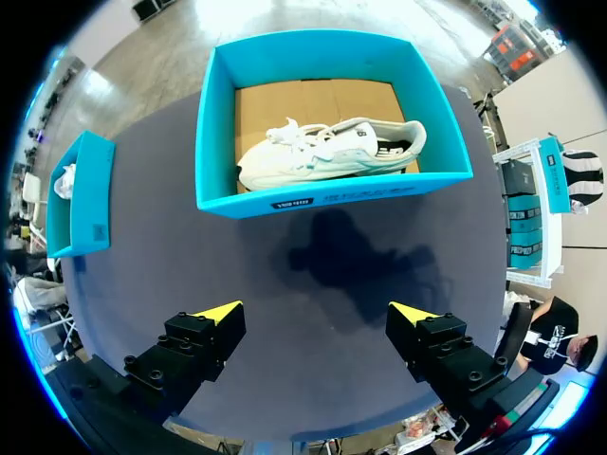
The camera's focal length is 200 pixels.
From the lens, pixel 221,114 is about 25.7 cm away.
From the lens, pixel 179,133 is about 32.5 cm away.
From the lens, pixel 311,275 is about 34.2 cm away.
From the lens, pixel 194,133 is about 32.8 cm away.
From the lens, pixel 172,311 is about 32.2 cm away.
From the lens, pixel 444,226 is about 36.1 cm away.
